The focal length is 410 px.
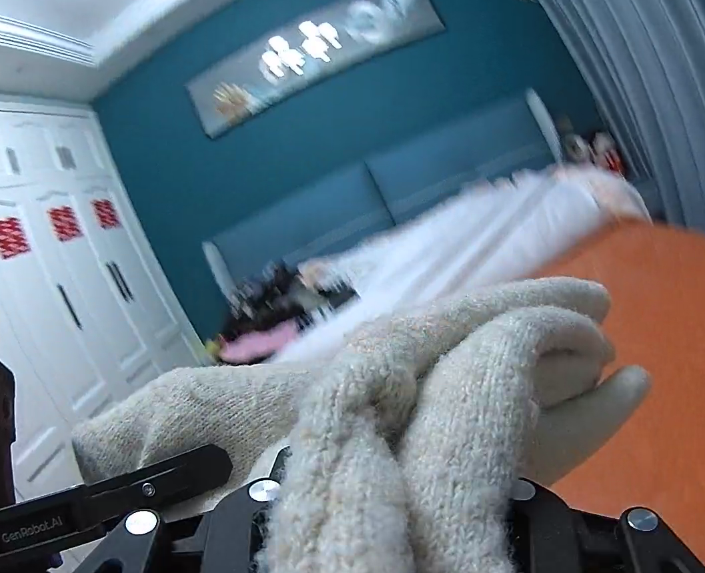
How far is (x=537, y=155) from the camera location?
6.295 feet

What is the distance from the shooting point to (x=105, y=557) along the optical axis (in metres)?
0.062

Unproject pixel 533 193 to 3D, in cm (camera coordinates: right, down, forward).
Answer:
(68.9, -36.6, 145.9)

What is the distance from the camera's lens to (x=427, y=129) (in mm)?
2060

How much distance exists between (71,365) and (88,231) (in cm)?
79.6

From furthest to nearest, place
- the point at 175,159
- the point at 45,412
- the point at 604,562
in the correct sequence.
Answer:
the point at 175,159
the point at 45,412
the point at 604,562

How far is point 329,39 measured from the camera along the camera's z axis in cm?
203.1

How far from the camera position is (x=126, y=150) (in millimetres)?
2267

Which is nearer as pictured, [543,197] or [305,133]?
[543,197]

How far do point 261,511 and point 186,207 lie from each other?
2479mm

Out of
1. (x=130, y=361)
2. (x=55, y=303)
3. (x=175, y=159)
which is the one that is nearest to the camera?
(x=55, y=303)

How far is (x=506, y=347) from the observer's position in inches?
4.12

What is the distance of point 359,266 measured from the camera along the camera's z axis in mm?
1751

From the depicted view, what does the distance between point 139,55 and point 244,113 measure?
91.4 centimetres

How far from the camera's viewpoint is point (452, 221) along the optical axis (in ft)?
5.127

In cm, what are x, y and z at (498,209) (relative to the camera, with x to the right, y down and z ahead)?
(54.4, -29.7, 147.0)

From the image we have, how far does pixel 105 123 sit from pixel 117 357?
1.572 metres

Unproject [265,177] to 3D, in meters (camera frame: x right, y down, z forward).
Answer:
(-0.489, -0.607, 2.209)

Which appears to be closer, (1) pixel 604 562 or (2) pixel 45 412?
(1) pixel 604 562

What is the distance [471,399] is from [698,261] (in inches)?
43.86

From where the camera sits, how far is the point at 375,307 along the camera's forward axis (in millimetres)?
1302

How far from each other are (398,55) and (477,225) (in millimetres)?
1210
